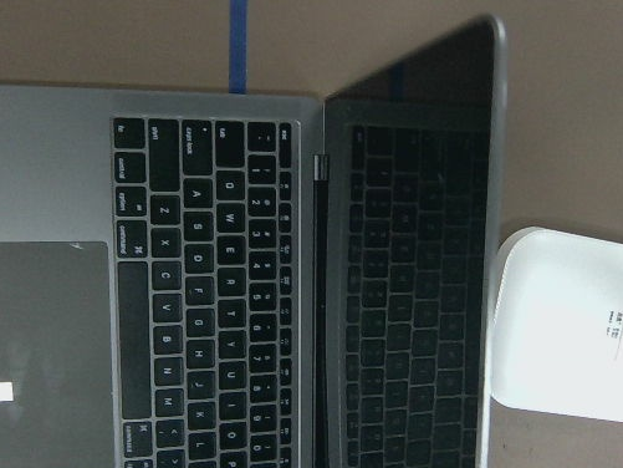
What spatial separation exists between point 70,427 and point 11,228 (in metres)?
0.124

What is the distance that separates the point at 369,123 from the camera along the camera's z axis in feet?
0.872

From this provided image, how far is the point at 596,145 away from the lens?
0.389 m

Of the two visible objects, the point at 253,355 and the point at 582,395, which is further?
the point at 582,395

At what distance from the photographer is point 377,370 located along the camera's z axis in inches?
11.03

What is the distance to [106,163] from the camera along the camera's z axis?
0.339 meters

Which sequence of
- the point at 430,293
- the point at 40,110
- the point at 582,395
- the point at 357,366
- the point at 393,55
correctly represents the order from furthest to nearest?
the point at 582,395 → the point at 393,55 → the point at 40,110 → the point at 357,366 → the point at 430,293

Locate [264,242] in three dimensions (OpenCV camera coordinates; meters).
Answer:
(-0.029, 0.005, 0.357)

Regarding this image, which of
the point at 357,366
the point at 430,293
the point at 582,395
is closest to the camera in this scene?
the point at 430,293

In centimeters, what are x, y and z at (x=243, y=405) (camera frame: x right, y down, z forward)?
(-4.3, 10.7, 36.7)

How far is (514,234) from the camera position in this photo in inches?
15.25

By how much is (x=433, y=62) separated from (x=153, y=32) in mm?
207

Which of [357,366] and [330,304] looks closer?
[357,366]

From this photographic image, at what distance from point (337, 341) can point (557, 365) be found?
162 mm

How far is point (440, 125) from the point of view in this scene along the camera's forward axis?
0.192m

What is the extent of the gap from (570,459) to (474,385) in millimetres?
288

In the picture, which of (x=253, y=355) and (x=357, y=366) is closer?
(x=357, y=366)

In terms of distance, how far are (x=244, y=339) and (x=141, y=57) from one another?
0.591ft

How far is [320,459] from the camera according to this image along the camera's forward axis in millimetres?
380

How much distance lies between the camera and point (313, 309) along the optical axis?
365 millimetres

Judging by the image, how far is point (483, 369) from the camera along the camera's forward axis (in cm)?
18.2

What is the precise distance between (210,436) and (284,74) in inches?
9.04

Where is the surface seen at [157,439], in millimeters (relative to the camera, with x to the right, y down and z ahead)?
(-95, 127, 361)
